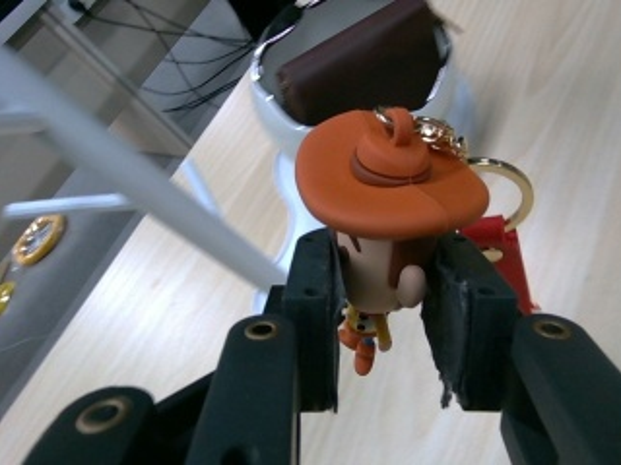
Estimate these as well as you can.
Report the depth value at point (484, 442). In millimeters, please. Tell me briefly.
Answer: Point (484, 442) lies at roughly 193 mm from the camera.
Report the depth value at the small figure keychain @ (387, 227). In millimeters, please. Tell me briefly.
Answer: The small figure keychain @ (387, 227) lies at roughly 72 mm from the camera.
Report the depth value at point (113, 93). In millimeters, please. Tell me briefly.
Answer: Point (113, 93) lies at roughly 1619 mm from the camera.
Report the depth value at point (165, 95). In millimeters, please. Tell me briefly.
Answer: Point (165, 95) lies at roughly 2157 mm from the camera.
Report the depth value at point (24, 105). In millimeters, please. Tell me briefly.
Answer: Point (24, 105) lies at roughly 148 mm from the camera.
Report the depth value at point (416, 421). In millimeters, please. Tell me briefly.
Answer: Point (416, 421) lies at roughly 214 mm from the camera.
